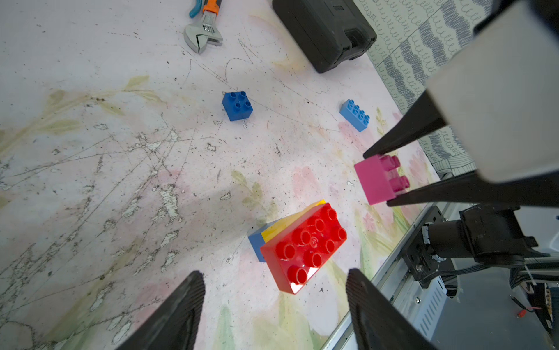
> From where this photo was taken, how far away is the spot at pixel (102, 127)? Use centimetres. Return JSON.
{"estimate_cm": 20.4}
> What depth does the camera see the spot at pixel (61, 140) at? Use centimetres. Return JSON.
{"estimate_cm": 18.5}
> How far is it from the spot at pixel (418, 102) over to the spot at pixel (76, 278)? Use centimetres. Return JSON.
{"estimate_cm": 27.9}
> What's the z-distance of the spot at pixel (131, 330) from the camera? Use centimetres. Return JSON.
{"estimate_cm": 16.5}
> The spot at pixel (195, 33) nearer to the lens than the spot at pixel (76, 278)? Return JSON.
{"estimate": false}
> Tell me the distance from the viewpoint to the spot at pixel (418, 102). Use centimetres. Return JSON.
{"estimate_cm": 11.7}
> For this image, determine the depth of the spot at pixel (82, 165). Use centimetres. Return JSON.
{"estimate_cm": 18.6}
